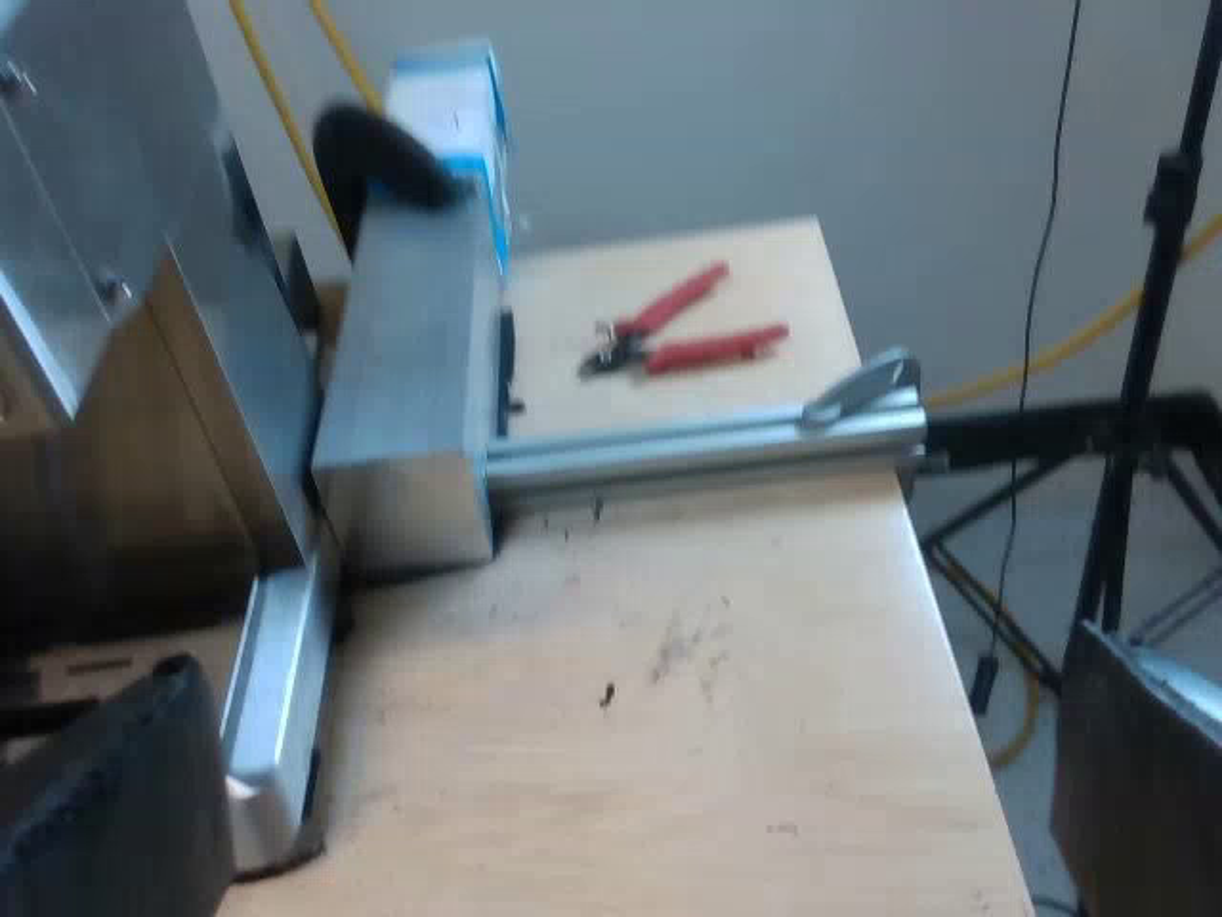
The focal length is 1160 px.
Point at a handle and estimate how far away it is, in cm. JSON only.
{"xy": [684, 354], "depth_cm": 73.2}
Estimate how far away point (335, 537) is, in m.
0.606
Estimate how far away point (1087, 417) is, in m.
1.599
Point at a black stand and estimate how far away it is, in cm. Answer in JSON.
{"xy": [1135, 430], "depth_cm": 112.4}
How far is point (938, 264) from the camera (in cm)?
141.0
